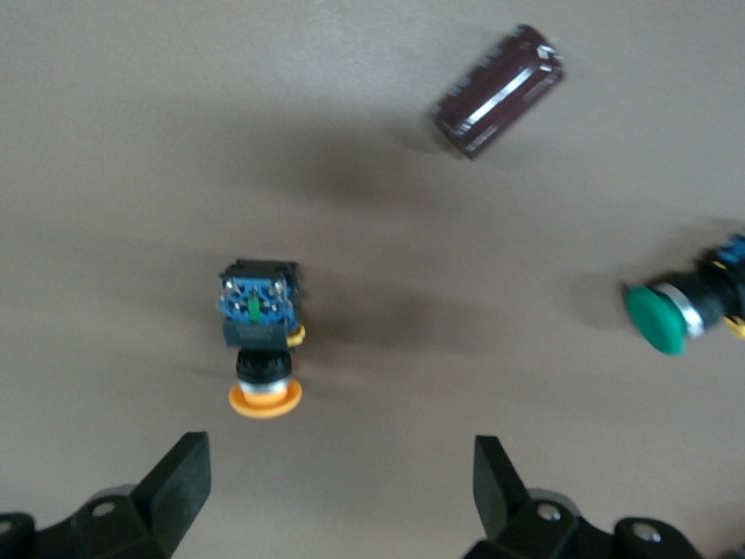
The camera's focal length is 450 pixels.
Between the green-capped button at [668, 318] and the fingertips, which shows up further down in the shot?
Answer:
The fingertips.
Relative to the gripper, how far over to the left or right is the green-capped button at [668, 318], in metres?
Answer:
0.155 m right.
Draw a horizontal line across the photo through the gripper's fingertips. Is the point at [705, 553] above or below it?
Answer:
Below.
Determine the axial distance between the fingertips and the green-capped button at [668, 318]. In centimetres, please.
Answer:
Approximately 5.8 cm.
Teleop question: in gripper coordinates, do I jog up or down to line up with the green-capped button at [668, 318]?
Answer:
Up.
